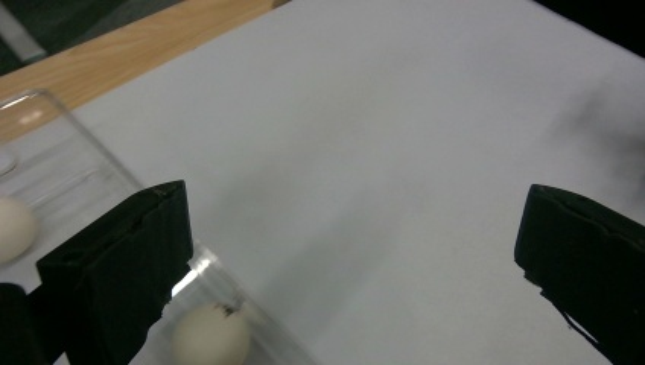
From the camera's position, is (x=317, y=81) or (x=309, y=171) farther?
(x=317, y=81)

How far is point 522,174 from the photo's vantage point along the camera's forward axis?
11.61 inches

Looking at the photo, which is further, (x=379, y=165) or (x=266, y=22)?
(x=266, y=22)

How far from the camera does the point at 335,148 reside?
282 millimetres

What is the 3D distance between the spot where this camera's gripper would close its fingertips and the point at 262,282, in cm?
13.0

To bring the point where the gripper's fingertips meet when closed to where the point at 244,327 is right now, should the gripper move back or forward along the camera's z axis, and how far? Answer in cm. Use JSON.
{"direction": "forward", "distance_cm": 6.5}

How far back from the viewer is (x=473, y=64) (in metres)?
0.366

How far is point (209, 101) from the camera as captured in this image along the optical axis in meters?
0.288

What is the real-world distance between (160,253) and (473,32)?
1.442 feet

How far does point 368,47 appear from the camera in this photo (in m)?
0.356

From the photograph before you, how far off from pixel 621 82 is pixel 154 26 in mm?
536

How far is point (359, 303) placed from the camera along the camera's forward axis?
0.718ft

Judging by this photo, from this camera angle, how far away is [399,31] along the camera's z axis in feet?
1.244

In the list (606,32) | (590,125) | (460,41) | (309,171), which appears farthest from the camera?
(606,32)

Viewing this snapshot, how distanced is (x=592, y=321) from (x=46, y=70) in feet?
1.360

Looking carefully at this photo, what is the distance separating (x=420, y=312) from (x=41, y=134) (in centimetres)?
30.8

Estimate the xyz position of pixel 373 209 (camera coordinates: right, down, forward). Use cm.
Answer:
(4.1, 2.1, 25.6)

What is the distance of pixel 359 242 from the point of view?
240mm

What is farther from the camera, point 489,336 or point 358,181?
point 358,181

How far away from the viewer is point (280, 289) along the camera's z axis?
21.6cm

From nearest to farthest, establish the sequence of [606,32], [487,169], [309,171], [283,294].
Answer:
1. [283,294]
2. [309,171]
3. [487,169]
4. [606,32]

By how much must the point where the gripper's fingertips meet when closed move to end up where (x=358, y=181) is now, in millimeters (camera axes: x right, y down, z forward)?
(19, -7, 155)

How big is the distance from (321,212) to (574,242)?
0.611 feet

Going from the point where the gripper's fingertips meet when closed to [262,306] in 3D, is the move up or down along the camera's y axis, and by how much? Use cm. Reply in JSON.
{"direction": "down", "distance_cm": 7.3}

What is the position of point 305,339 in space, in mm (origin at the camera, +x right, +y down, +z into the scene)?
(-10, 98, 203)

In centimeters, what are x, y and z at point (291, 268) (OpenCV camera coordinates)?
(-2.0, 5.9, 22.4)

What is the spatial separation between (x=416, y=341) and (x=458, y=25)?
36.8cm
